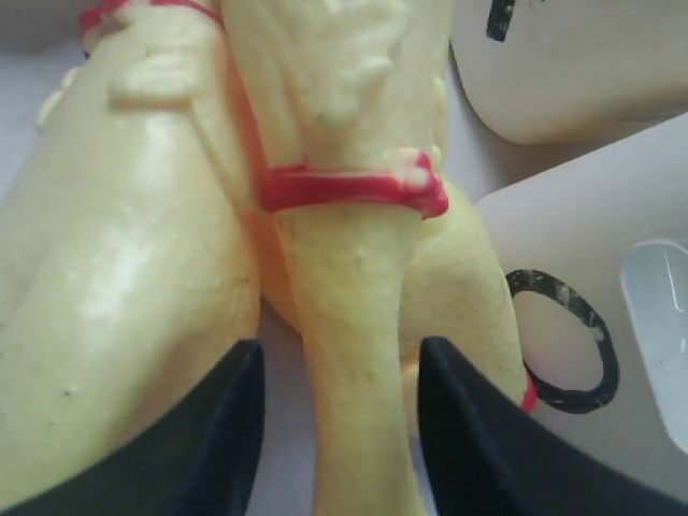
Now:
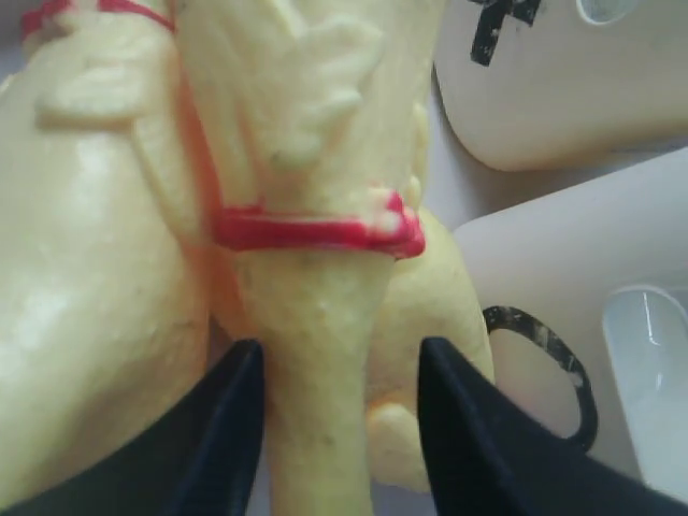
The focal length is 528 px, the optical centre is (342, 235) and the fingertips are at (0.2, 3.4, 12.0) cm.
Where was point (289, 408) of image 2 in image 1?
[334, 350]
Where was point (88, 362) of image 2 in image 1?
[170, 305]
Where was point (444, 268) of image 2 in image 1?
[466, 231]
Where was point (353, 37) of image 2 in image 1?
[383, 10]
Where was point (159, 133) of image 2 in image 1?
[213, 111]
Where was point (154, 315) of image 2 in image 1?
[218, 269]
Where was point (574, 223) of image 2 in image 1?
[590, 186]
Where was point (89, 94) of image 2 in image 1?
[153, 77]
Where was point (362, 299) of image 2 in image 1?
[396, 247]
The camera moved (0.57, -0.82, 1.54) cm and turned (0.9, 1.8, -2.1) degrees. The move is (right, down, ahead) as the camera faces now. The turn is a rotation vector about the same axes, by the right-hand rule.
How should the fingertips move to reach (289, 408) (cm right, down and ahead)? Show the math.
Same point in image 1: (334, 350)
Lens distortion: small
Without the rotation = (334, 350) rotated by (-0.9, -1.8, 2.1) degrees = (313, 358)
Disparity in y = 358 - 408 = -50 px
Pixels from centre = 358 - 235 = 123 px
Depth = (focal length * move down - pixels from centre * move ahead) / disparity = (528 * (-0.82) - 123 * 1.54) / (-50) = (-432.96 - 189.42) / (-50) = -622.38 / (-50) = 12.4 cm
Right of the camera = (x - centre x) * depth / focal length = (289 - 342) * 12.4 / 528 = -1.2 cm
Down from the camera = (y - centre y) * depth / focal length = (408 - 235) * 12.4 / 528 = 4.1 cm
From the fingertips = (right, down, depth) - fingertips = (-1.2, 4.1, 12.4) - (0.2, 3.4, 12.0) = (-1.4, 0.7, 0.4) cm
Between the fingers? yes
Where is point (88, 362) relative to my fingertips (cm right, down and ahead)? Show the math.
Same point in image 1: (170, 305)
Lens distortion: small
Without the rotation = (170, 305) rotated by (-0.9, -1.8, 2.1) degrees = (148, 308)
Disparity in x = 148 - 88 = 60 px
Pixels from centre = 148 - 342 = -194 px
Depth = (focal length * move right - pixels from centre * move ahead) / disparity = (528 * 0.57 - (-194) * 1.54) / 60 = (300.96 - (-298.76)) / 60 = 599.72 / 60 = 10.0 cm
Right of the camera = (x - centre x) * depth / focal length = (88 - 342) * 10.0 / 528 = -4.8 cm
Down from the camera = (y - centre y) * depth / focal length = (362 - 235) * 10.0 / 528 = 2.4 cm
From the fingertips = (right, down, depth) - fingertips = (-4.8, 2.4, 10.0) - (0.2, 3.4, 12.0) = (-5.0, -1.0, -2.0) cm
Between the fingers? maybe
